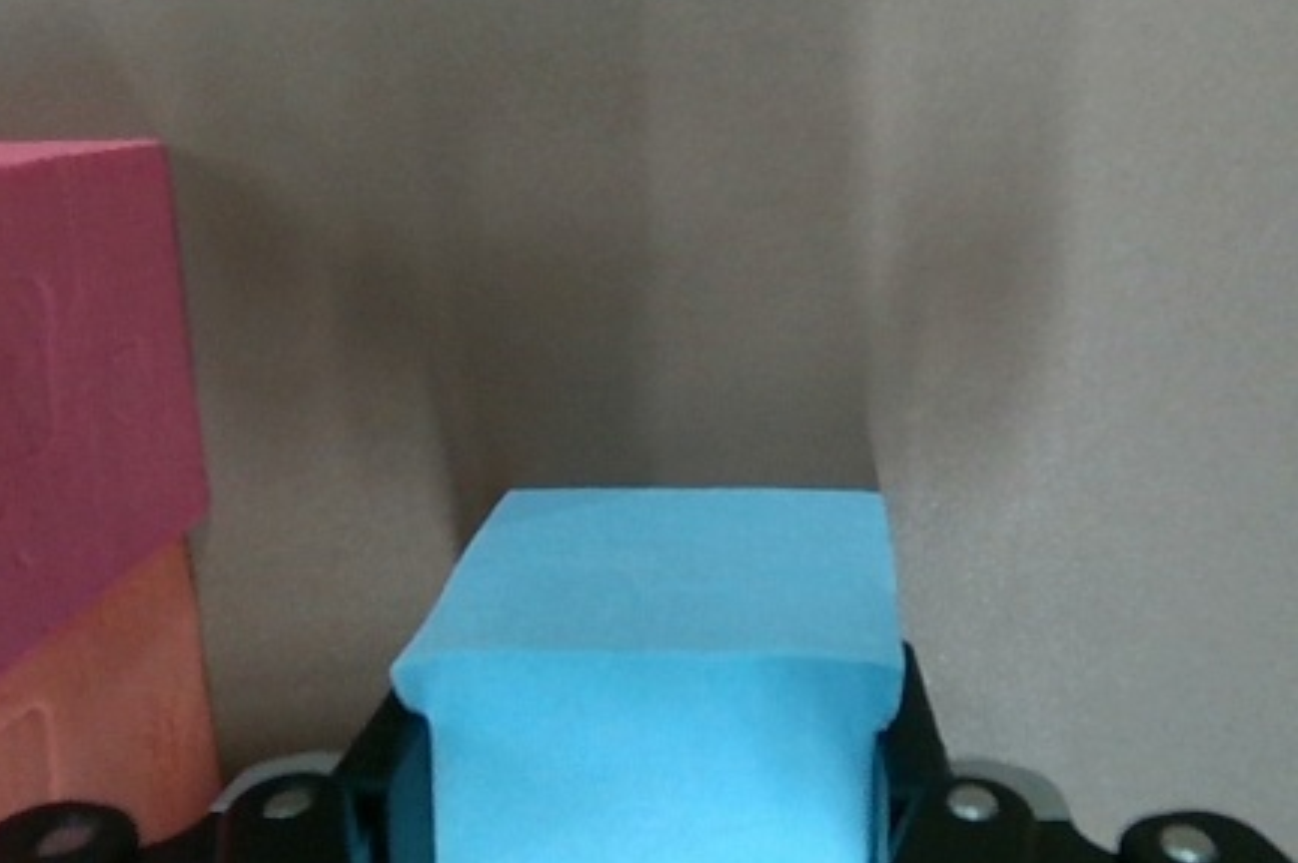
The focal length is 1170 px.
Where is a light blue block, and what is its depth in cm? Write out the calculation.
Location: (651, 678)
Edges: (436, 750), (873, 750)
Apparent size = 873 - 436 = 437 px
Real size ≈ 5.0 cm
Distance from the camera = focal length * real size / apparent size = 1170 * 5.0 / 437 = 13.4 cm
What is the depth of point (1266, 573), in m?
0.180
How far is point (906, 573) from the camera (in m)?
0.183
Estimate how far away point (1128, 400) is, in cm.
17.5
